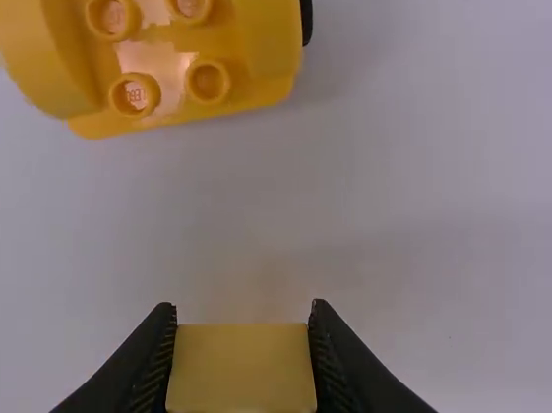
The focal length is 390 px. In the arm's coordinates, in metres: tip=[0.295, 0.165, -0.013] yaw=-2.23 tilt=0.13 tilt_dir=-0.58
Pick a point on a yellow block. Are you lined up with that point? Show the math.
Yellow block: pixel (242, 370)
Where the gripper would land: (241, 323)
Error right in the picture ≈ 0.000 m
Error up in the picture ≈ -0.001 m
Picture right, in the arm's axes = (cos(yaw), sin(yaw)) = (cos(-2.23), sin(-2.23)) = (-0.612, -0.790)
Picture up, in the arm's axes = (-sin(yaw), cos(yaw)) = (0.790, -0.612)
Move = error right × picture right + error up × picture up = 0.000 × (-0.612, -0.790) + (-0.001) × (0.790, -0.612) = (-0.001, 0.001) m
Goal = tip + move = (0.295, 0.165) + (-0.001, 0.001) = (0.294, 0.166) m
Distance to move = √((-0.001)² + 0.001²) = 0.001 m
Lined up (within 0.02 m)? 0.001 < 0.02, so yes
